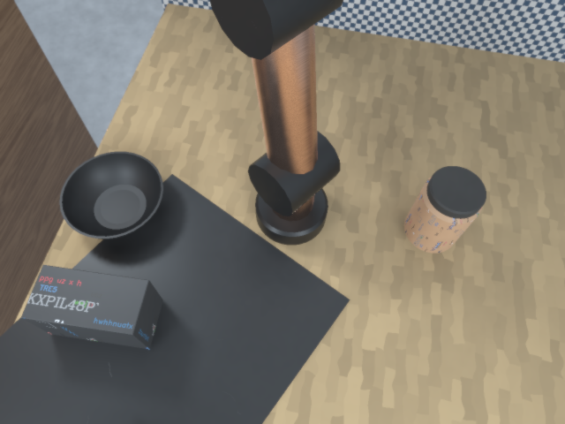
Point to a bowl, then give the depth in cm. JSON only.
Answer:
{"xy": [111, 195], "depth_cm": 63.6}

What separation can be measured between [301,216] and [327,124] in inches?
7.75

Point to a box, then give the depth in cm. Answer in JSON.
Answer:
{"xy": [94, 306], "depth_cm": 48.8}

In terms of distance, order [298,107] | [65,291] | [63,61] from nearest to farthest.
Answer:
[298,107]
[65,291]
[63,61]

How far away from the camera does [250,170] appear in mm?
528

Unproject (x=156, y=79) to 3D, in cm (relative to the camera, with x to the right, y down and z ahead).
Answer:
(-20.9, -22.1, 75.0)

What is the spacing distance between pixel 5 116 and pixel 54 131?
7.07 inches

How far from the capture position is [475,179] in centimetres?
53.2

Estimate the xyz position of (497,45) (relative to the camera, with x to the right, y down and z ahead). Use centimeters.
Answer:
(37.3, -28.9, 78.3)

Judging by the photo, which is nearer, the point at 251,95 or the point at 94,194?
the point at 94,194

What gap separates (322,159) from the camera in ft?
1.674

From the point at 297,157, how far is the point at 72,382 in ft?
1.199

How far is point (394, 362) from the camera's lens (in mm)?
541

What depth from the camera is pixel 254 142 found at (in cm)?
69.2

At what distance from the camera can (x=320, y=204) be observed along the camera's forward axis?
1.974 ft

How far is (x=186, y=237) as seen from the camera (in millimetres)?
612

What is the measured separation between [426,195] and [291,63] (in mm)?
254

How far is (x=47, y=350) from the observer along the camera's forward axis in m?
0.538

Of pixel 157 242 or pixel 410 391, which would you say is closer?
pixel 410 391
